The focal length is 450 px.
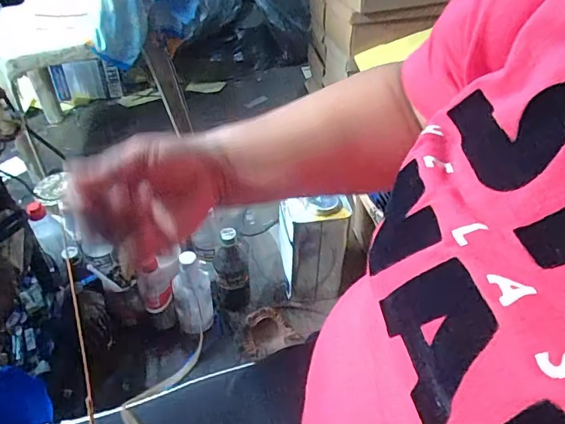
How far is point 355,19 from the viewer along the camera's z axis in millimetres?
941

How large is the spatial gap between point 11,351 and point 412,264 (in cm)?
76.0

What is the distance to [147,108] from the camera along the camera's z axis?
1470mm

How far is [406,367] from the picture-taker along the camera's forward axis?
184mm

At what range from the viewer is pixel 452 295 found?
166 mm

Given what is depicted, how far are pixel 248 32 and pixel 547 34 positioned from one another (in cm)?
152.2

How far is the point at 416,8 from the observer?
0.974 meters

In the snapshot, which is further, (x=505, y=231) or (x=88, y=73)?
(x=88, y=73)

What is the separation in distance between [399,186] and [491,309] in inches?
3.28

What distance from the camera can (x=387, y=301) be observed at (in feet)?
0.665

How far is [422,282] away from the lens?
0.180 meters

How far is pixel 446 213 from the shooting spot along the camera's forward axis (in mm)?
180

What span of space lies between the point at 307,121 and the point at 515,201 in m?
0.220

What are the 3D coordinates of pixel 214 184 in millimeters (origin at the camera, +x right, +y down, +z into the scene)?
(-52, -21, 342)

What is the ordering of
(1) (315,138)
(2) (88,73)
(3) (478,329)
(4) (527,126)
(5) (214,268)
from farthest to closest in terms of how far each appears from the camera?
(2) (88,73) > (5) (214,268) > (1) (315,138) > (4) (527,126) > (3) (478,329)

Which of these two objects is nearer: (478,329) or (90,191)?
(478,329)

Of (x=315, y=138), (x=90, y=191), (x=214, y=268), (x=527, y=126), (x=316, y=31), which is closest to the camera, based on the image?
(x=527, y=126)

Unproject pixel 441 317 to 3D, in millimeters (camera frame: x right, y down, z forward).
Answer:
(57, 37, 169)

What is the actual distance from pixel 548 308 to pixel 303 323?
0.746 m

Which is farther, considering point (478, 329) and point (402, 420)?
point (402, 420)

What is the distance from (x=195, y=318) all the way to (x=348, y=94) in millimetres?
562

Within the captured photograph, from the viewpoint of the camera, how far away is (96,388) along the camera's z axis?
0.763 metres

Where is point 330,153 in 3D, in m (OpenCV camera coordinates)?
(0.037, -0.047, 0.364)
